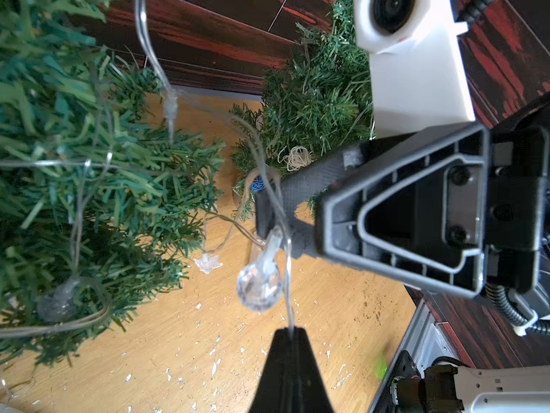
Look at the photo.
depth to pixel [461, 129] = 8.0 centimeters
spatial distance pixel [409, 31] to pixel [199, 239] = 16.2 centimeters
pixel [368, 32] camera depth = 10.3 centimeters
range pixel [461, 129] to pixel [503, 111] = 60.9 centimeters
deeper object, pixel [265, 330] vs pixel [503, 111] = pixel [503, 111]
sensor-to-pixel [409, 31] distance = 9.4 centimeters
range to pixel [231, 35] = 48.2 centimeters
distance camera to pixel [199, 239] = 17.0 centimeters
